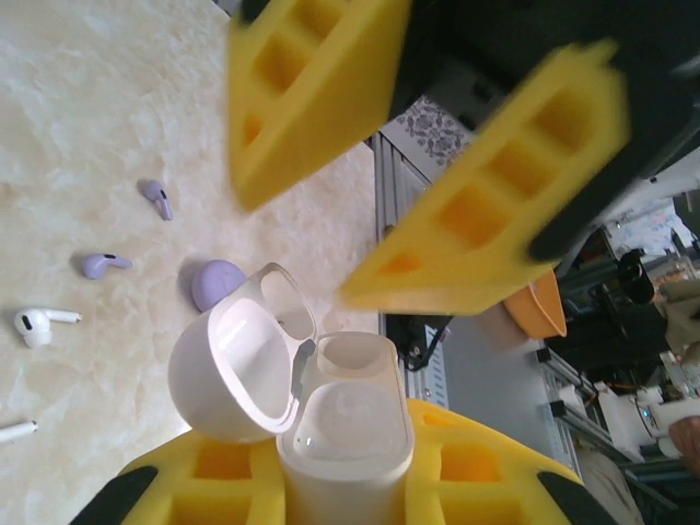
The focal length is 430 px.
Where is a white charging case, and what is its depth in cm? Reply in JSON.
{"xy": [341, 420], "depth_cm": 7.0}
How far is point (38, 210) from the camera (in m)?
0.269
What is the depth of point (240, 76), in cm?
8.9
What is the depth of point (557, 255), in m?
0.075
